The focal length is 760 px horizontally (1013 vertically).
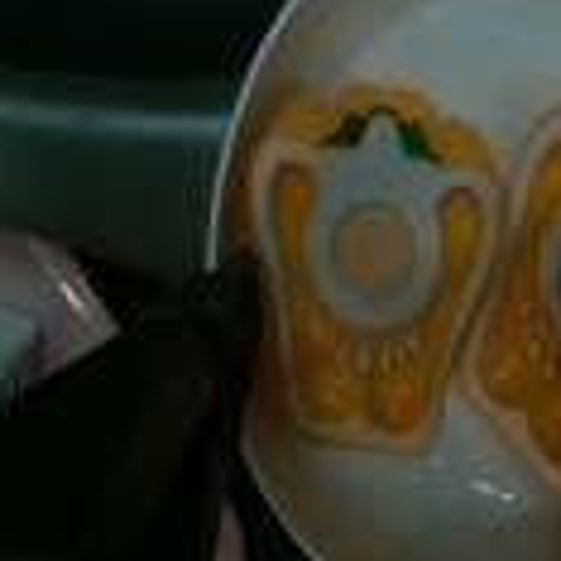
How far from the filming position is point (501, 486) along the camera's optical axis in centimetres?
15.6

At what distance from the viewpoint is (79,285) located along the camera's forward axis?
171mm

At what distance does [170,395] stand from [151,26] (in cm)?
8.3

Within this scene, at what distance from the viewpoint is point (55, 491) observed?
0.264 ft

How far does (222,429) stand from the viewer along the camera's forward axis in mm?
127

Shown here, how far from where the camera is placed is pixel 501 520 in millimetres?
157

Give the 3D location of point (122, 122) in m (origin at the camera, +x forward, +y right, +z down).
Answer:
(0.144, -0.029, -0.022)

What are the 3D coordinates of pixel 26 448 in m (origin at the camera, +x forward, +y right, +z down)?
(0.087, -0.027, 0.013)

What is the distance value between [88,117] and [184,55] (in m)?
0.028

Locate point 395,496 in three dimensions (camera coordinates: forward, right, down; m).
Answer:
(0.157, 0.024, 0.033)

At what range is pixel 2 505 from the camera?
79 mm

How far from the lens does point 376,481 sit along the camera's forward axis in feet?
0.511

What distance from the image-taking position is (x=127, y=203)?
14.6cm

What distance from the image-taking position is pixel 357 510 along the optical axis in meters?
0.155

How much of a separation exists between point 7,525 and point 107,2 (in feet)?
0.351
